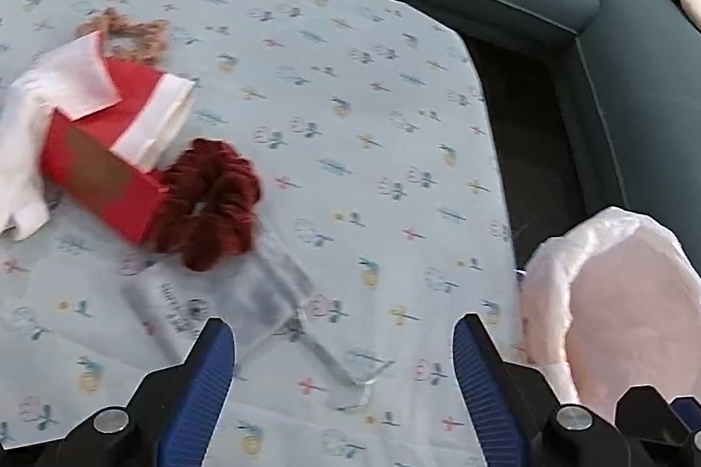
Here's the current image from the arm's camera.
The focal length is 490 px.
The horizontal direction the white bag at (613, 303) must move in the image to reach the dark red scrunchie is left.
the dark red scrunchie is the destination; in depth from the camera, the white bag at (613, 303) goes closer
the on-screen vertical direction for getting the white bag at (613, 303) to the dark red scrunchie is up
